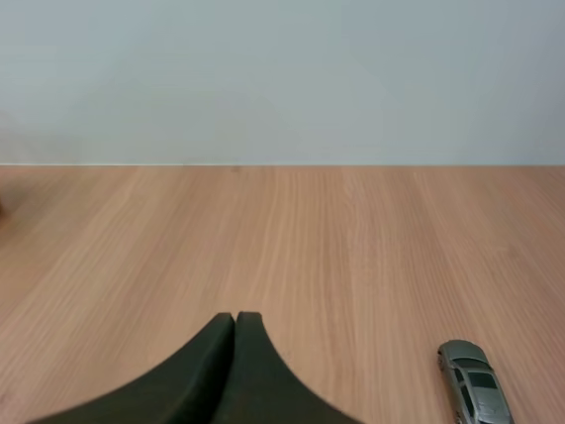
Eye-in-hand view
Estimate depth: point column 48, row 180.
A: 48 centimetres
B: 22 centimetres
A

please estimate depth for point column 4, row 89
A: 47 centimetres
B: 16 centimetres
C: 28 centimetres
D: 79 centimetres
A

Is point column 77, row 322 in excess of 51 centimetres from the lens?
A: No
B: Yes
A

